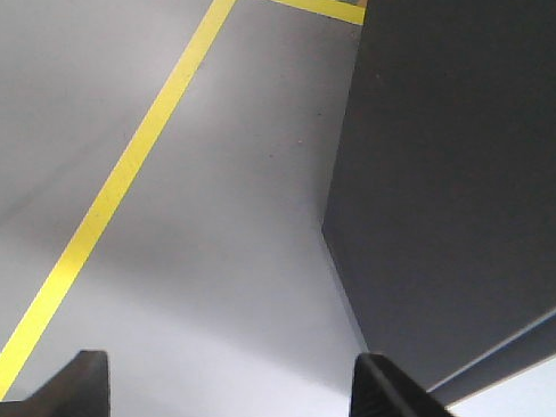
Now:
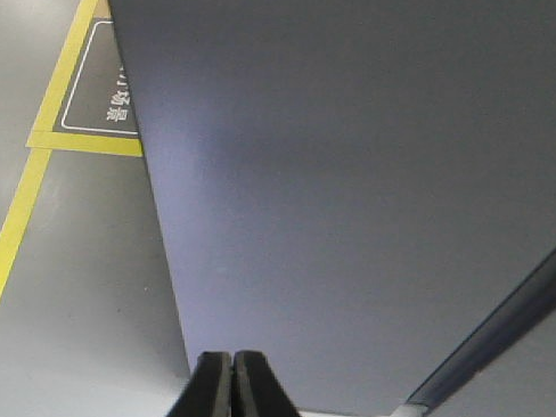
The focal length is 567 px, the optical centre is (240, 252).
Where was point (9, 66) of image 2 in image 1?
out of view
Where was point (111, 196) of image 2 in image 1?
[286, 48]
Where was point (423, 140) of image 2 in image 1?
out of view
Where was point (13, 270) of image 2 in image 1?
[182, 97]
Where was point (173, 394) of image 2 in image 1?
[305, 241]
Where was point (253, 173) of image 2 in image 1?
out of view
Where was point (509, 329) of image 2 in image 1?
out of view
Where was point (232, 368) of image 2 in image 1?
on the gripper
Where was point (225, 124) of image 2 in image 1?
out of view
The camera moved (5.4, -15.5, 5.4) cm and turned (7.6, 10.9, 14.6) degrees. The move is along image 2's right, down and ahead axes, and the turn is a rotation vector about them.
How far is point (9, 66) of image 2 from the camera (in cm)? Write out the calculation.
Match in image 1: out of view, so can't triangulate
Depth by eye ≈ 161.9 cm
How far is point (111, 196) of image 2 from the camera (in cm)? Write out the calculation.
Match in image 1: (286, 48)
Lens distortion: small
Without the rotation = (286, 48) rotated by (-7.6, -10.9, -14.6) degrees = (137, 136)
Shift in y = 136 - 196 = -60 px
Pixels from centre = 136 - 252 = -116 px
Depth = (focal length * move down - pixels from centre * move ahead) / shift = (567 * (-15.5) - (-116) * 5.4) / (-60) = (-8788.5 - (-626.4)) / (-60) = -8162.1 / (-60) = 136.0 cm
